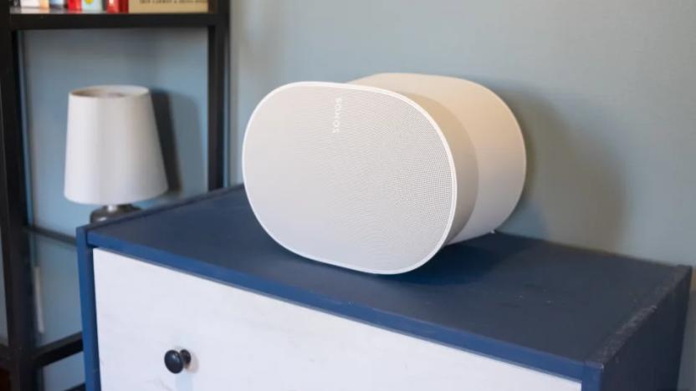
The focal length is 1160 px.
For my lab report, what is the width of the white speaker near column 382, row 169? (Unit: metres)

approx. 0.21 metres

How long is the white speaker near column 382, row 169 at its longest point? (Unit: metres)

approx. 0.30 metres

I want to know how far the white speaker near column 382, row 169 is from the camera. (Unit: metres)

approx. 1.21 metres

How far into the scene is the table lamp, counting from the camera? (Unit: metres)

approx. 1.62 metres

